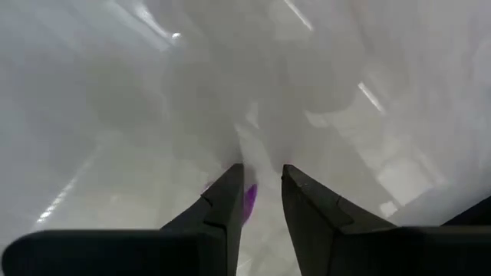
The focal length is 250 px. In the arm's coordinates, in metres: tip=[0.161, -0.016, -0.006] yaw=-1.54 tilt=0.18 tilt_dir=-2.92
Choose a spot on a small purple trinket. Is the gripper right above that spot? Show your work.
Small purple trinket: pixel (250, 198)
Going straight down, the gripper lands at: (267, 173)
Offset right in the image ≈ -0.007 m
Offset up in the image ≈ -0.015 m
Image right, in the arm's axes = (cos(yaw), sin(yaw)) = (cos(-1.54), sin(-1.54)) = (0.031, -1.000)
Image up, in the arm's axes = (-sin(yaw), cos(yaw)) = (1.000, 0.031)
Move = offset right × image right + offset up × image up = -0.007 × (0.031, -1.000) + (-0.015) × (1.000, 0.031) = (-0.015, 0.007) m
New position = tip + move = (0.161, -0.016) + (-0.015, 0.007) = (0.146, -0.009) m
Length of the move = √((-0.015)² + 0.007²) = 0.017 m
Lined up (within 0.02 m)? 0.017 < 0.02, so yes
